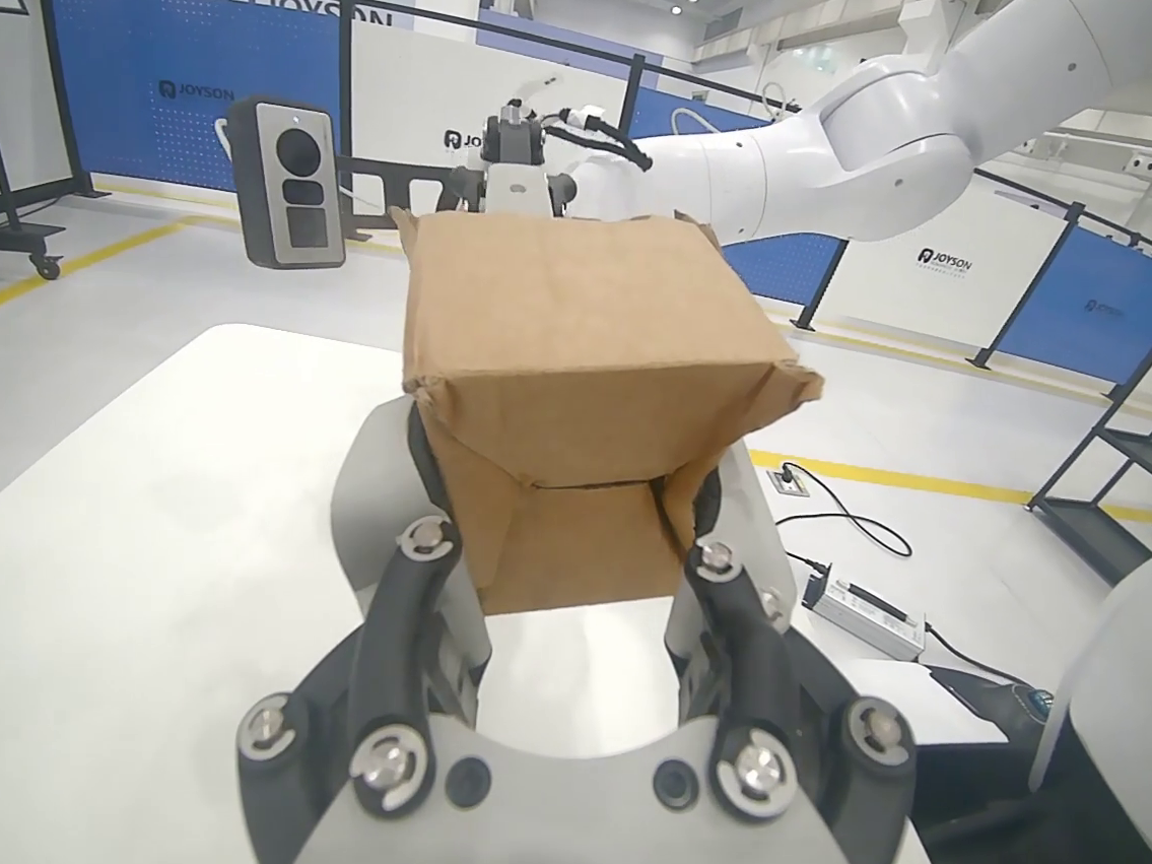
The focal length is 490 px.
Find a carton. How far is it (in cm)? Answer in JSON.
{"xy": [577, 322], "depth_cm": 9.7}
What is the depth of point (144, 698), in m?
0.232
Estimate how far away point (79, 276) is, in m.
1.785
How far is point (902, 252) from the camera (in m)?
3.039
